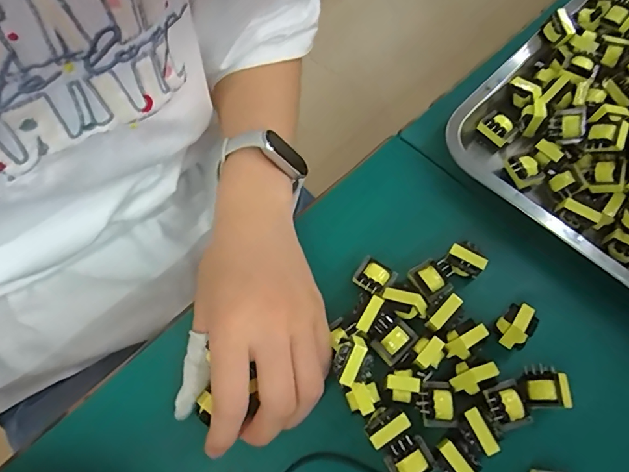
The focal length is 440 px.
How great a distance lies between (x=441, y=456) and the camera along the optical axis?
25.4cm

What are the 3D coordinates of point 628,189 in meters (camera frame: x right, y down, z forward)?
(0.214, -0.032, 0.297)

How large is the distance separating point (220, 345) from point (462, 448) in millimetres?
147

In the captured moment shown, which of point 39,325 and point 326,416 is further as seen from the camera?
point 39,325

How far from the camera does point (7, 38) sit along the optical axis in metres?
0.215

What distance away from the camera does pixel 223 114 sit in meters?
0.369

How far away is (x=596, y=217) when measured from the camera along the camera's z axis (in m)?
0.295

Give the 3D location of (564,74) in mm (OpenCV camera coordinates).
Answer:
(189, -122, 325)

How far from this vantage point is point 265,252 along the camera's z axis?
0.277m

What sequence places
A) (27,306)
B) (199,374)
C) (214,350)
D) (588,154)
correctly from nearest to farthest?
(214,350), (199,374), (588,154), (27,306)

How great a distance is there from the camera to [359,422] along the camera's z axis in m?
0.276

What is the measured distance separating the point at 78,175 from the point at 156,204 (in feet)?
0.252

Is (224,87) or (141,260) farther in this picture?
(141,260)

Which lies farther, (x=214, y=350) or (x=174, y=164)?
(x=174, y=164)

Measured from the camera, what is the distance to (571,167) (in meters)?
0.307

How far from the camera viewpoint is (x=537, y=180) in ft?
1.046

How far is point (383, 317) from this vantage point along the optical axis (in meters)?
0.282

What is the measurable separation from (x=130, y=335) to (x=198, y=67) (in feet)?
0.841

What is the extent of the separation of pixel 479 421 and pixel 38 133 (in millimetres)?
302

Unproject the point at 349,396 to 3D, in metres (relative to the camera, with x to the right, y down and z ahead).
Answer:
(0.021, 0.095, 0.269)

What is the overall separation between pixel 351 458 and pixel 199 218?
24.8 cm

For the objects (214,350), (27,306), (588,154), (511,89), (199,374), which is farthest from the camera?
(27,306)

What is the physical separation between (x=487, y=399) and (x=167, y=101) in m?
0.276
